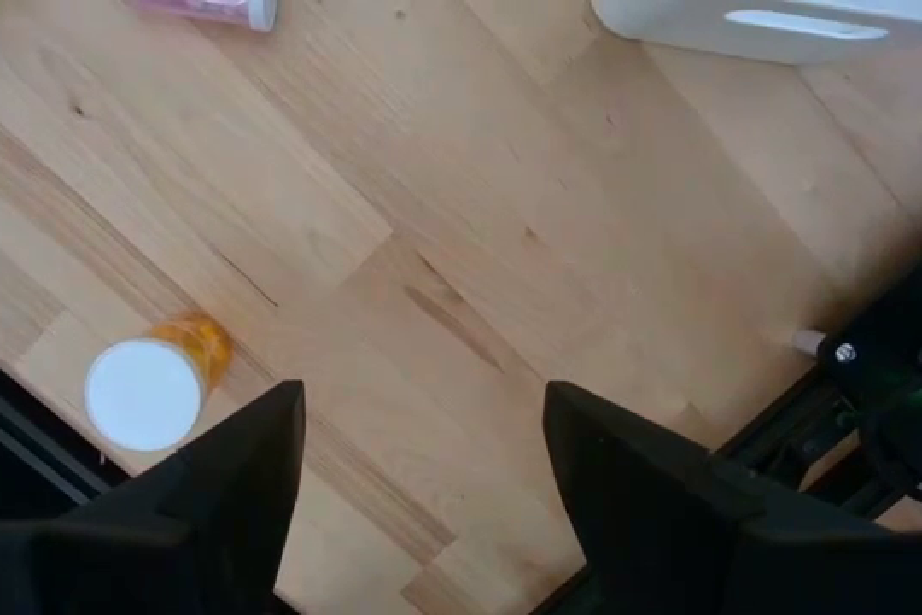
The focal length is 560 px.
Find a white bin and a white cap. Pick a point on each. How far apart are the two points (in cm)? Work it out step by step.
White bin: pixel (777, 31), depth ~ 19.5 cm
White cap: pixel (147, 385), depth ~ 21.3 cm
Gap in the image plane ~ 26.4 cm
Depth gap = 21.3 - 19.5 = 1.8 cm
Distance = sqrt(gap in the image plane**2 + depth gap**2) = sqrt(26.4**2 + 1.8**2) = 26.5 cm
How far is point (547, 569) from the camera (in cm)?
31.4
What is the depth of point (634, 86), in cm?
26.0
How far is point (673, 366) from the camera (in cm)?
29.1
